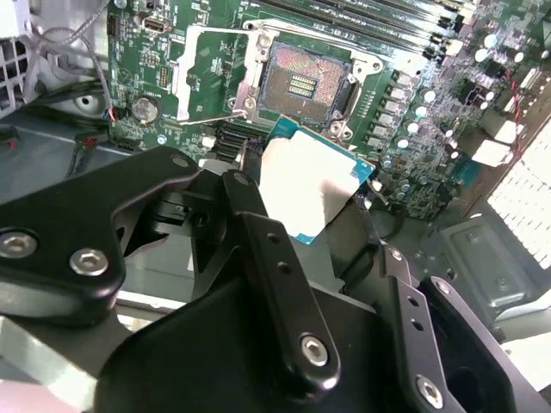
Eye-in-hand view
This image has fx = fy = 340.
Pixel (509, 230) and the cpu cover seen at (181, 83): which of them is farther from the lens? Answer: pixel (509, 230)
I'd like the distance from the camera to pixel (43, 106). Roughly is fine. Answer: 11 inches
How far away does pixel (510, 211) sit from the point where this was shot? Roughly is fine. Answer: 10 inches
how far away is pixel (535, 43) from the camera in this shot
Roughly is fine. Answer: 9 inches
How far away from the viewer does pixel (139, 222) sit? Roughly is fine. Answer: 4 inches
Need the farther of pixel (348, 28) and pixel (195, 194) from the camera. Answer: pixel (348, 28)
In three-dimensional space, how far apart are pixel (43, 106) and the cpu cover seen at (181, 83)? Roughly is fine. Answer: 6 inches
